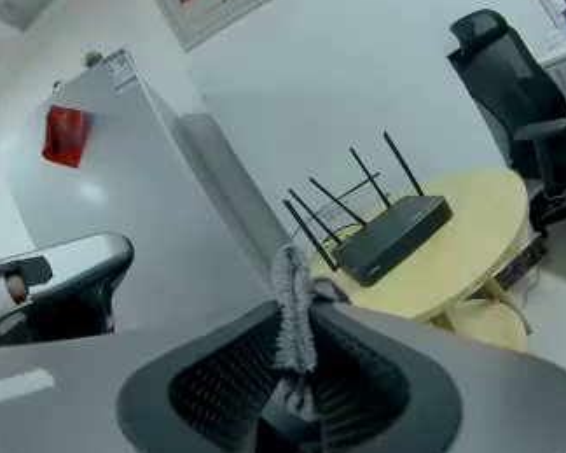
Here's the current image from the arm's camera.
Of the surface at (180, 165) and the surface at (234, 158), the one with the larger depth is the surface at (234, 158).
Comparing the surface at (147, 86) with the surface at (226, 329), the object at greater depth is the surface at (147, 86).
In the comparison between the surface at (96, 238) and the surface at (418, 266), the closer to the camera is the surface at (96, 238).
The distance separating the surface at (317, 375) and the surface at (418, 266) is roughly fifteen inches.
The scene depth at the surface at (317, 375) is four inches.
From the surface at (147, 86) to the surface at (234, 158) it is nineteen inches.
